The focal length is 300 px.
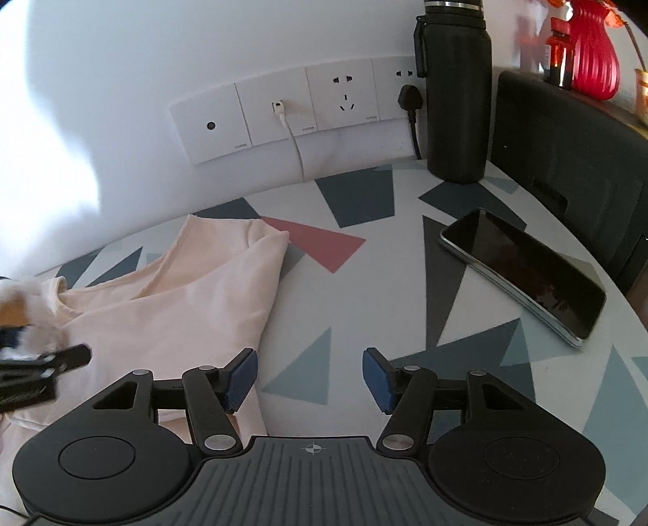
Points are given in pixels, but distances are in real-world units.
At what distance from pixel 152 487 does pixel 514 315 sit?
0.251 m

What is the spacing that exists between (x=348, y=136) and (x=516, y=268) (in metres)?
0.271

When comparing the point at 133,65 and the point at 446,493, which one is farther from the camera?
the point at 133,65

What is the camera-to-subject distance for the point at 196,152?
0.347 m

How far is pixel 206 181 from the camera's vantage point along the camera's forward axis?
14.88 inches

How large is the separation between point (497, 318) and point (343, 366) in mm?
127

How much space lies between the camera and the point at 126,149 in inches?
12.62

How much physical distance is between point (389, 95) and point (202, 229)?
293mm

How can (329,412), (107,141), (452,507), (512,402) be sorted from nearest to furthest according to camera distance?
1. (452,507)
2. (512,402)
3. (329,412)
4. (107,141)

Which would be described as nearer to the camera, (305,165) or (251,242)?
(251,242)

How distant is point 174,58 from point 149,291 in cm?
27.8

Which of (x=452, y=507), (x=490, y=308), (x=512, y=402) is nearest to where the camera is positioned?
(x=452, y=507)

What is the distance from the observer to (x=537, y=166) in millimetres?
295

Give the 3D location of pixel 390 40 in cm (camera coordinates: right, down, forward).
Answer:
(10.1, -31.0, 28.6)

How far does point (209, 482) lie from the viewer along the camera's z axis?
44 mm

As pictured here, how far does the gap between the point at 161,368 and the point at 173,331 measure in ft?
0.119

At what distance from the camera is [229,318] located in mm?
225

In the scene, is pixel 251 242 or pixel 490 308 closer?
pixel 490 308

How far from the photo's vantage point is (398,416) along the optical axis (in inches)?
2.64

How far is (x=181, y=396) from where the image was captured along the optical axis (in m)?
0.083

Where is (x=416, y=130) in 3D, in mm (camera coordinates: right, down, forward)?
(148, -214, 372)

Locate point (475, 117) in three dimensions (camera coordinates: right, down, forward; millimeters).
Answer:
(193, -193, 280)

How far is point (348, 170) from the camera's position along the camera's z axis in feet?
1.325
